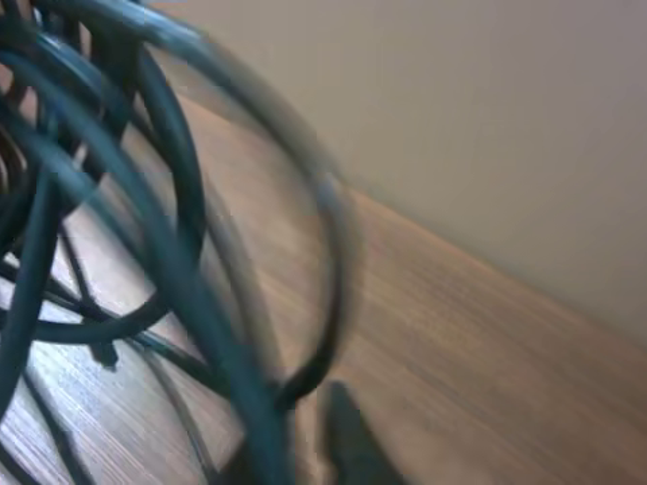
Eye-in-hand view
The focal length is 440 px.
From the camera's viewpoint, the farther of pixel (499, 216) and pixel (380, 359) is pixel (499, 216).
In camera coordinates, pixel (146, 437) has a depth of 36.8 cm.
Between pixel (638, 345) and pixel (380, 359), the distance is 36.2 cm.
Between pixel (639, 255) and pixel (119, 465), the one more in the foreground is pixel (119, 465).
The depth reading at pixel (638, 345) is 57.5 cm.
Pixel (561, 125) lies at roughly 50.0 cm from the camera.
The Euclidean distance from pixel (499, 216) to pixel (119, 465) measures 52.1 cm.
